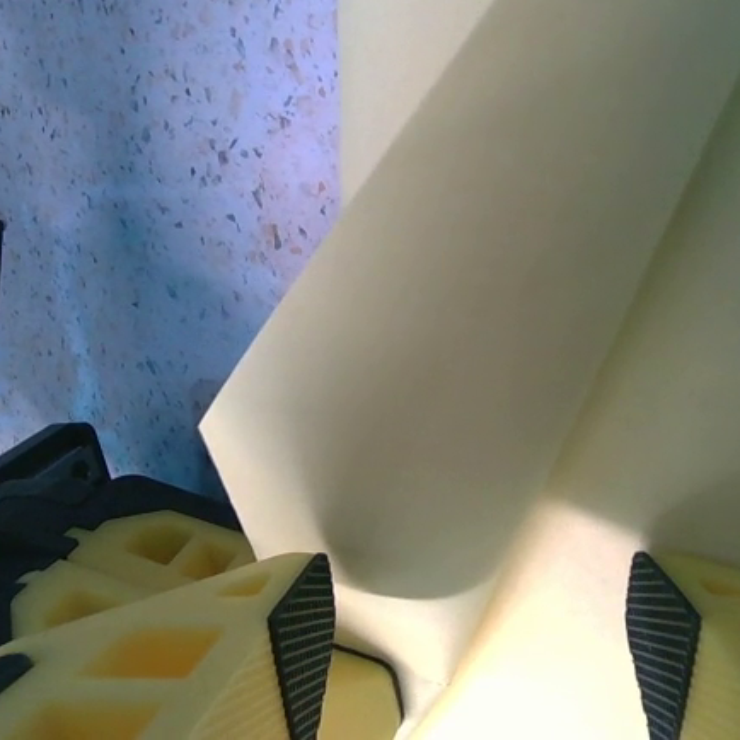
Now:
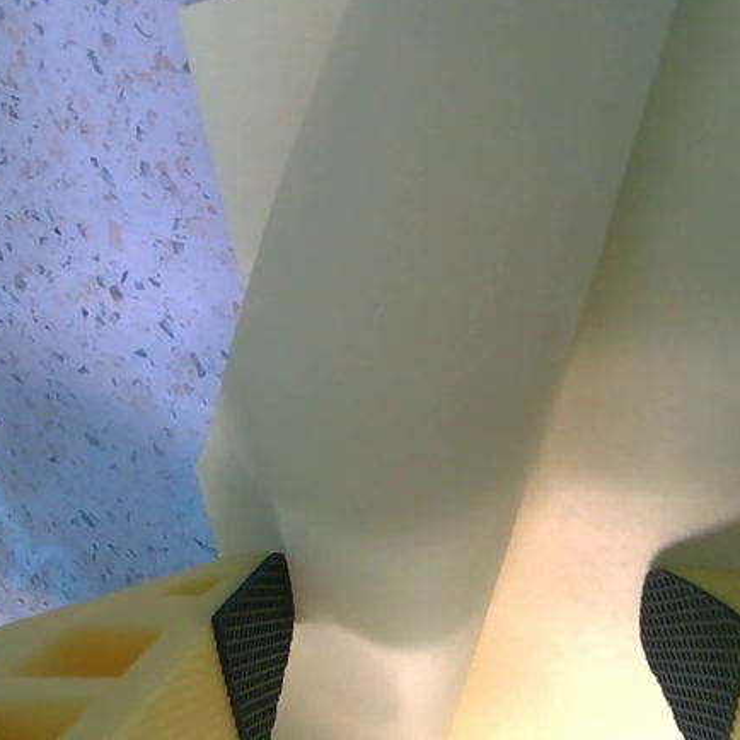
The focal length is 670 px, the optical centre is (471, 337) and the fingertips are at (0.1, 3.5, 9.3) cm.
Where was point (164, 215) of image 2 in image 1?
[280, 91]
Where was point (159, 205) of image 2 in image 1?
[278, 81]
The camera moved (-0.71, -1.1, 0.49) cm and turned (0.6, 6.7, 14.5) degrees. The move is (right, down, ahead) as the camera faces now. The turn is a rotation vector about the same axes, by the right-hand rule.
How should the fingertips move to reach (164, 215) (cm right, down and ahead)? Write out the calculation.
Match in image 1: (280, 91)
Lens distortion: small
Without the rotation = (280, 91) rotated by (-0.6, -6.7, -14.5) degrees = (135, 156)
Parallax in y = 156 - 215 = -59 px
Pixels from centre = 156 - 337 = -181 px
Depth = (focal length * move down - pixels from centre * move ahead) / parallax = (670 * (-1.1) - (-181) * 0.49) / (-59) = (-737 - (-88.69)) / (-59) = -648.31 / (-59) = 11.0 cm
Right of the camera = (x - centre x) * depth / focal length = (164 - 471) * 11.0 / 670 = -5.0 cm
Down from the camera = (y - centre y) * depth / focal length = (215 - 337) * 11.0 / 670 = -2.0 cm
Offset = (right, down, depth) - fingertips = (-5.0, -2.0, 11.0) - (0.1, 3.5, 9.3) = (-5.1, -5.5, 1.7) cm
Between the fingers? no
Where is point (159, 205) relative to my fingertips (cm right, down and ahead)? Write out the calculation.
Match in image 1: (278, 81)
Lens distortion: small
Without the rotation = (278, 81) rotated by (-0.6, -6.7, -14.5) degrees = (131, 146)
Parallax in y = 146 - 205 = -59 px
Pixels from centre = 146 - 337 = -191 px
Depth = (focal length * move down - pixels from centre * move ahead) / parallax = (670 * (-1.1) - (-191) * 0.49) / (-59) = (-737 - (-93.59)) / (-59) = -643.41 / (-59) = 10.9 cm
Right of the camera = (x - centre x) * depth / focal length = (159 - 471) * 10.9 / 670 = -5.1 cm
Down from the camera = (y - centre y) * depth / focal length = (205 - 337) * 10.9 / 670 = -2.1 cm
Offset = (right, down, depth) - fingertips = (-5.1, -2.1, 10.9) - (0.1, 3.5, 9.3) = (-5.2, -5.6, 1.6) cm
Between the fingers? no
